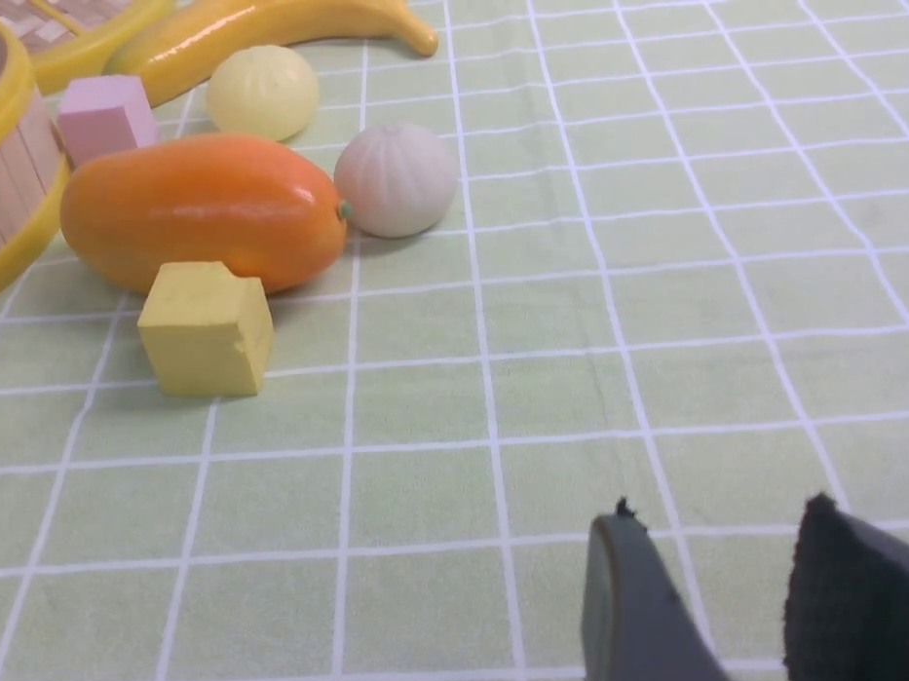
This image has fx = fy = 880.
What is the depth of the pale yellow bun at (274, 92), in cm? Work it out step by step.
Physical span ≈ 5.4 cm
Endpoints: (208, 81), (319, 100)
Span in the image = √((319 − 208)² + (100 − 81)²) = 113 px
Depth = focal length × physical span ÷ span in the image = 880 × 5.4 ÷ 113 = 42.1 cm
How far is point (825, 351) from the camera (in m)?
0.299
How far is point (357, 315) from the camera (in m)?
0.339
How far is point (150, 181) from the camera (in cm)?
32.2
